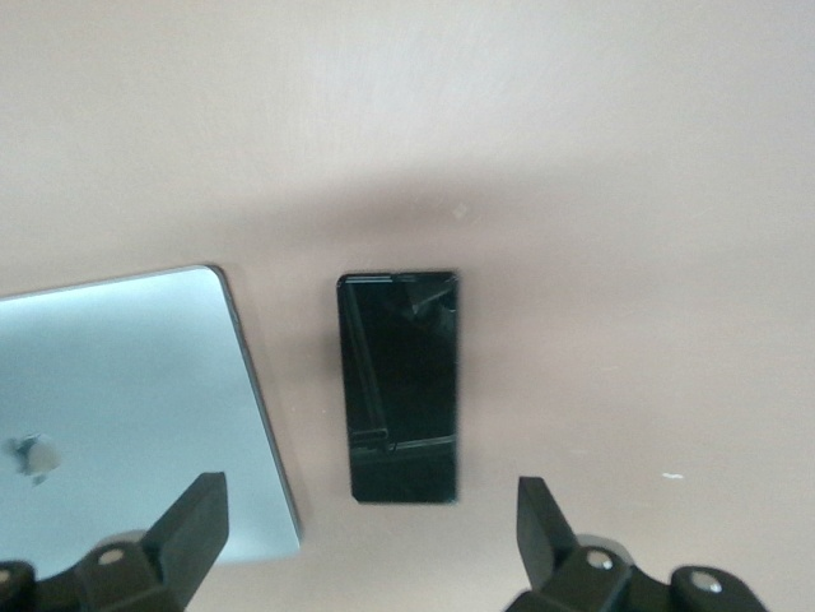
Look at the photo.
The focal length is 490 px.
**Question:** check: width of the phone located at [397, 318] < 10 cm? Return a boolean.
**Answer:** True

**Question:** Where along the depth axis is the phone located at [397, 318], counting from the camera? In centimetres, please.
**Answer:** 29.4

